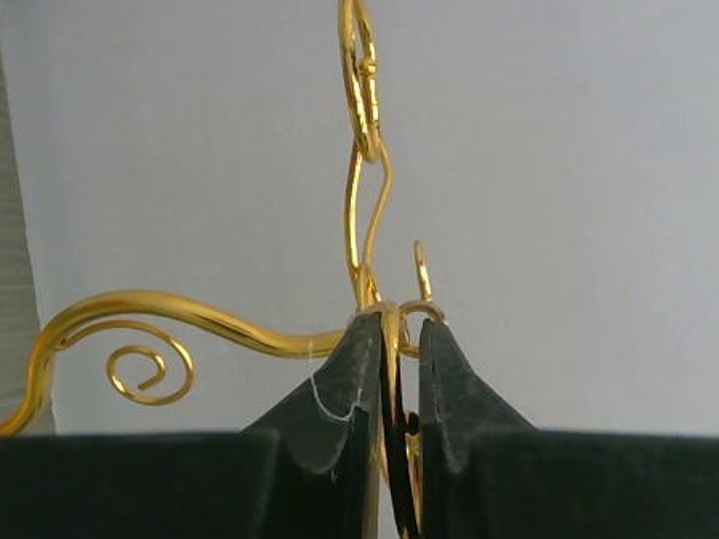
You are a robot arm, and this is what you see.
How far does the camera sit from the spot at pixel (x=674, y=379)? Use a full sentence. Seen from the camera, the spot at pixel (x=674, y=379) lies at a depth of 51.6cm.
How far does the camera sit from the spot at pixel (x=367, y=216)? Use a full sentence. Seen from the camera, the spot at pixel (x=367, y=216) lies at a depth of 56.2cm.
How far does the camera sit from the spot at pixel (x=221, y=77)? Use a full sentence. Seen from the camera, the spot at pixel (x=221, y=77) lies at a depth of 58.0cm.
